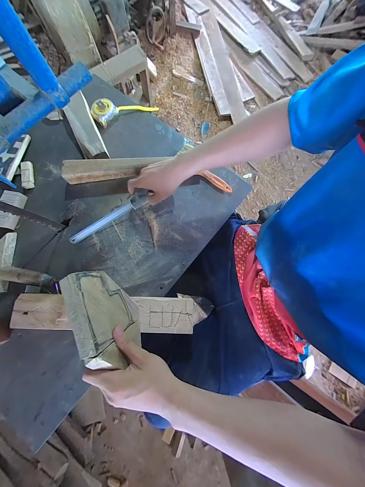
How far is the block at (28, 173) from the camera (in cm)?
50.0
